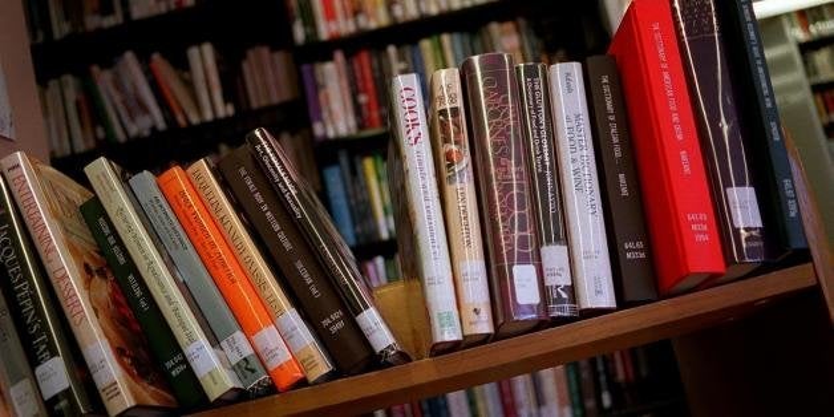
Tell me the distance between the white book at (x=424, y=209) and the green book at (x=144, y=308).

Straight line: 0.270 meters.

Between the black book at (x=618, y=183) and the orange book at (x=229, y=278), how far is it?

Around 0.366 meters, point to point.

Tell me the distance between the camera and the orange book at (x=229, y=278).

1.057 meters from the camera.

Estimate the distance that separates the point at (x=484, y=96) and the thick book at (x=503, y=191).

I'd say 0.094 meters.

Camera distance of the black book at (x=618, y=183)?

I'd say 1.053 meters.

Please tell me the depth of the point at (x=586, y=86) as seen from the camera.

Somewhere near 1.088 meters.

